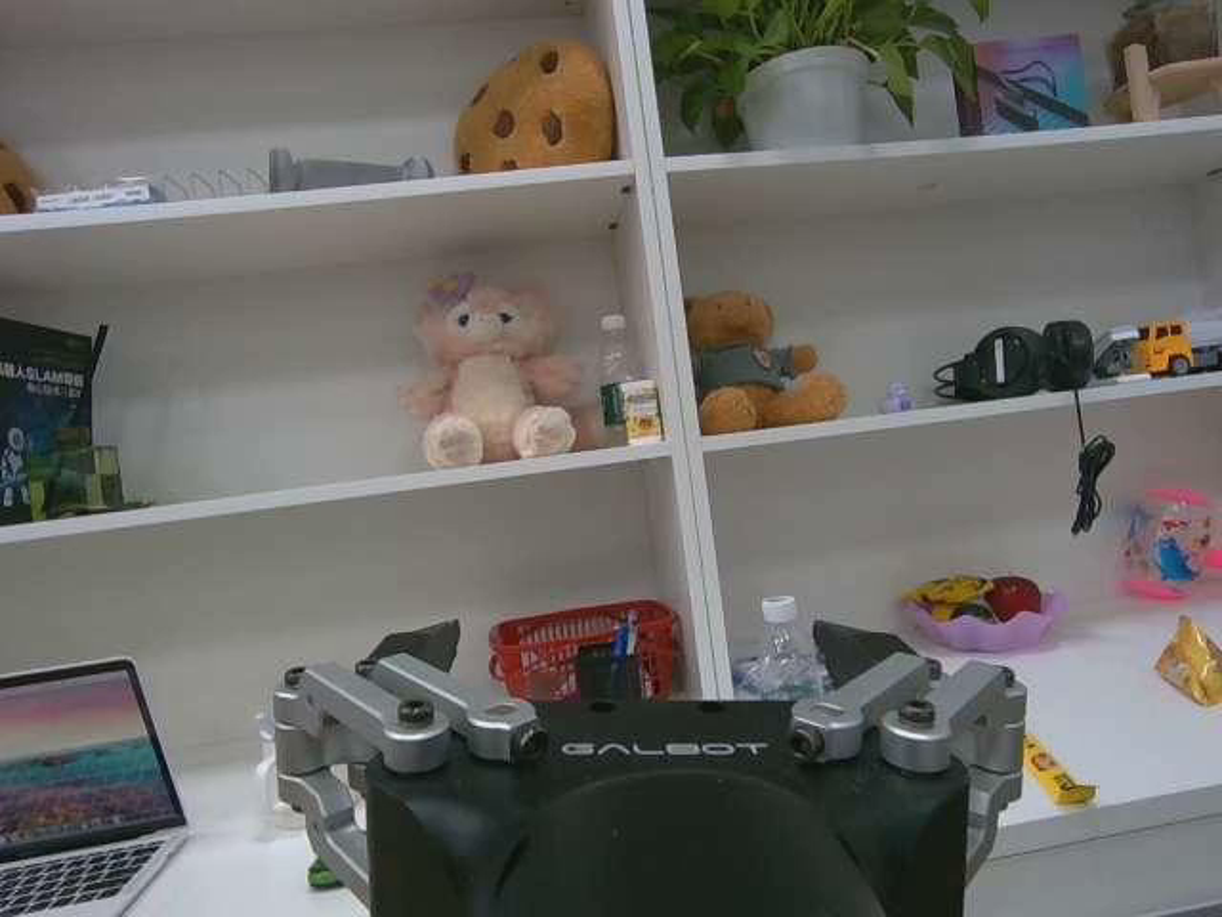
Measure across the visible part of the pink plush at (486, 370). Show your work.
True size ≈ 19.8 cm
Edge pixels: (432, 370), (579, 370)
Apparent size = 579 - 432 = 147 px
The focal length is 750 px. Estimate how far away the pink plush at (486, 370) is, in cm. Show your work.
Distance = focal length × true size / apparent size = 750 × 19.8 / 147 = 101.0 cm
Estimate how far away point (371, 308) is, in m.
1.10
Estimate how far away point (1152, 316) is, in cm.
124.2
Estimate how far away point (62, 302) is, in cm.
105.4
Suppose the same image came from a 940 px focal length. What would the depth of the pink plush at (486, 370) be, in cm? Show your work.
Distance = focal length × true size / apparent size = 940 × 19.8 / 147 = 126.6 cm
